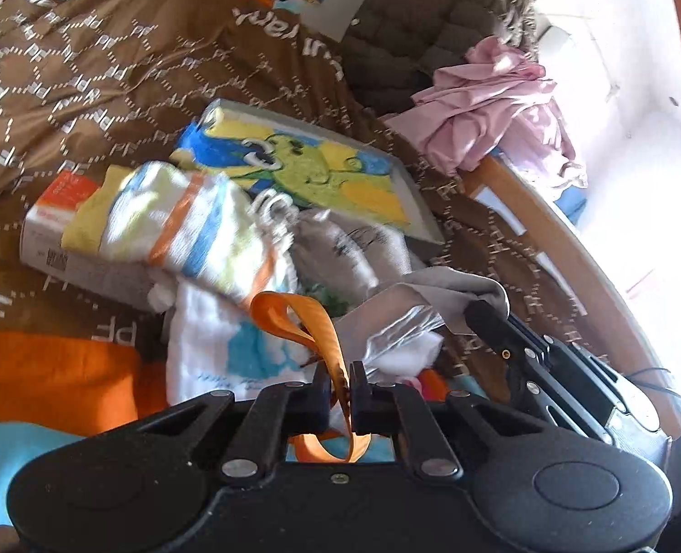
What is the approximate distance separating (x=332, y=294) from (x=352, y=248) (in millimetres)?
42

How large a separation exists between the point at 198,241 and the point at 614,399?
0.871 ft

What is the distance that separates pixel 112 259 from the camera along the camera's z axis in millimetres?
182

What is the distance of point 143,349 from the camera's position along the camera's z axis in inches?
8.14

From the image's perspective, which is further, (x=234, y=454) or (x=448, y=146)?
(x=448, y=146)

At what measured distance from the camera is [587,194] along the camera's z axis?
2.39 meters

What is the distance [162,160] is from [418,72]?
2.213 feet

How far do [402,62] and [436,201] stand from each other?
0.50 meters

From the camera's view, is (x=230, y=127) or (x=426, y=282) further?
(x=230, y=127)

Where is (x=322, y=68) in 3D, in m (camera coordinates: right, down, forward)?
(-0.039, -0.463, 0.656)

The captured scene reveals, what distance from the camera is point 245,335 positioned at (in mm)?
235

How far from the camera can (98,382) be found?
165 mm

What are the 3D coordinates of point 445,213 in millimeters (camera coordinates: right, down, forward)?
(169, -103, 526)

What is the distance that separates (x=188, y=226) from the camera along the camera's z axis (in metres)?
0.20

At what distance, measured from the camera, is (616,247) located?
2.14 metres

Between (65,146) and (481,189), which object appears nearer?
(65,146)

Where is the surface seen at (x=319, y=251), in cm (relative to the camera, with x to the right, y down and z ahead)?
(-1.7, -2.1, 28.3)

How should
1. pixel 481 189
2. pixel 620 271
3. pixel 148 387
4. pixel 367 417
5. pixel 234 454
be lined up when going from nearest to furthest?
pixel 234 454
pixel 367 417
pixel 148 387
pixel 481 189
pixel 620 271

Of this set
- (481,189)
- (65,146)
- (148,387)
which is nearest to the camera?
(148,387)

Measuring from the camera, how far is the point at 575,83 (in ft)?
4.79

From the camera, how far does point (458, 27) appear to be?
26.25 inches

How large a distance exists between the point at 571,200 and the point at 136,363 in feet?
9.98

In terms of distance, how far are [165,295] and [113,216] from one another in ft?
0.21
